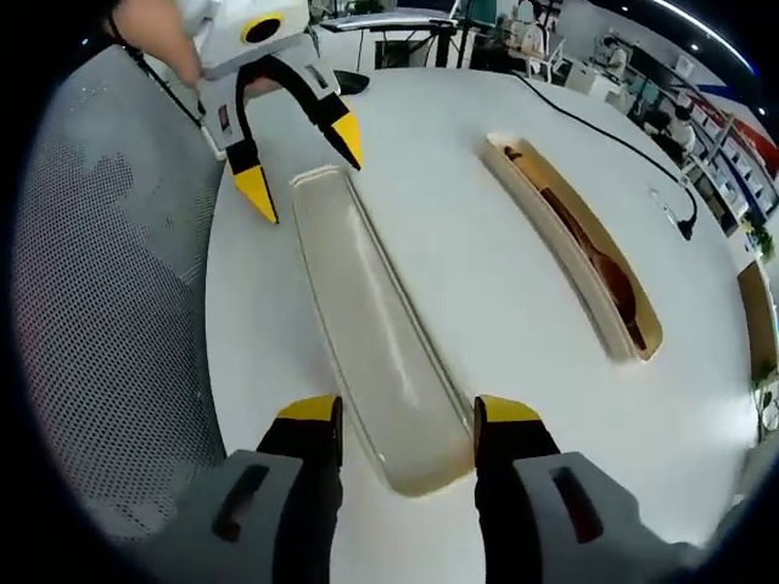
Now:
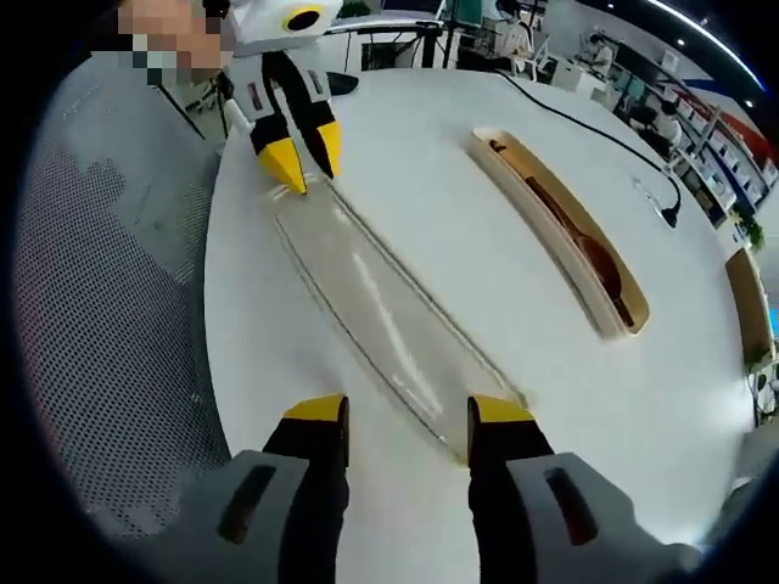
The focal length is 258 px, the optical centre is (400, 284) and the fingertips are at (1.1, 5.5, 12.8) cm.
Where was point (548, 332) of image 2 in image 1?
[556, 356]
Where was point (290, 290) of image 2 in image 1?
[292, 291]
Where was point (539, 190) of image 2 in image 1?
[555, 203]
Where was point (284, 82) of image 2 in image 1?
[284, 81]
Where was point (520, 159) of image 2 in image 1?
[535, 169]
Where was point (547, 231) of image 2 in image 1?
[562, 249]
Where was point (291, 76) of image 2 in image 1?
[289, 76]
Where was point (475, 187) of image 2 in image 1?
[487, 197]
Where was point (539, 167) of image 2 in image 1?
[556, 177]
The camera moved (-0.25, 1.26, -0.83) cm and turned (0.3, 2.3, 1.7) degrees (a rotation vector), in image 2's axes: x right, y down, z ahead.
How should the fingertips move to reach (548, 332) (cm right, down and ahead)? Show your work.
In image 1: (556, 356)
Lens distortion: too large to triangulate
Depth: about 15.2 cm
Right of the camera: about 10.0 cm
Down from the camera: about 3.3 cm
From the fingertips = (right, down, depth) - fingertips = (10.0, 3.3, 15.2) - (1.1, 5.5, 12.8) = (8.9, -2.2, 2.4) cm
Between the fingers? no
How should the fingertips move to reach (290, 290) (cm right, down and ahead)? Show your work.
In image 1: (292, 291)
Lens distortion: too large to triangulate
Depth: about 15.8 cm
Right of the camera: about -7.3 cm
Down from the camera: about 0.3 cm
From the fingertips = (right, down, depth) - fingertips = (-7.3, 0.3, 15.8) - (1.1, 5.5, 12.8) = (-8.4, -5.2, 3.0) cm
Between the fingers? no
